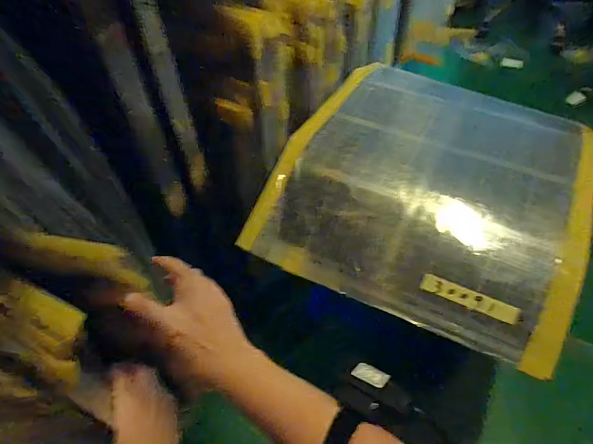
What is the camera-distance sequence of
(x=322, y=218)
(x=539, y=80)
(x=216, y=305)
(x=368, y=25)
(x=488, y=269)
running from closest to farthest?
(x=216, y=305)
(x=488, y=269)
(x=322, y=218)
(x=368, y=25)
(x=539, y=80)

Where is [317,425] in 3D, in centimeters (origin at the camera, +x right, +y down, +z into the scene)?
(1.7, 16.5, 30.2)

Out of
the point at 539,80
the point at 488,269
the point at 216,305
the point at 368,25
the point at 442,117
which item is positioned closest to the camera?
the point at 216,305

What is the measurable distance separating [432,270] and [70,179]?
0.41m

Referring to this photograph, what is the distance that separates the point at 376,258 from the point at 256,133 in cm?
24.2

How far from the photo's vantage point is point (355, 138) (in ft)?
1.95

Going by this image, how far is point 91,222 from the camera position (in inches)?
15.76

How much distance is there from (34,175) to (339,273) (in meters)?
0.35

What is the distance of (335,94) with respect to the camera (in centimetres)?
68.0

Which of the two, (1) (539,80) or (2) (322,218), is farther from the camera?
(1) (539,80)

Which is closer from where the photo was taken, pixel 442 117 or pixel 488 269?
pixel 488 269

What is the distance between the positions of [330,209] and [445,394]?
0.42 m

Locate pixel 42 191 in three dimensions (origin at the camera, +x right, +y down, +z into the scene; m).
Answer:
(-0.224, -0.027, 0.344)

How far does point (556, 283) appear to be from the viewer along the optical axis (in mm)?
429

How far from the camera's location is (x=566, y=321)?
0.42 meters

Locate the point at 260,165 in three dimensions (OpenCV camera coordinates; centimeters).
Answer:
(-5.4, -8.4, 57.4)

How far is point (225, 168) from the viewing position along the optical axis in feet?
1.78

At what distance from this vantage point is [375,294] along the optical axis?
1.616ft

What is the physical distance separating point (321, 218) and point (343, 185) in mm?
60

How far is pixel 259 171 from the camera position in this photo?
0.58 metres

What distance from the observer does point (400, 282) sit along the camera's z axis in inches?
18.98

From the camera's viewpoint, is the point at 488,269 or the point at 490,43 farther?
the point at 490,43

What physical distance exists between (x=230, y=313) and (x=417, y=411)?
0.45 m
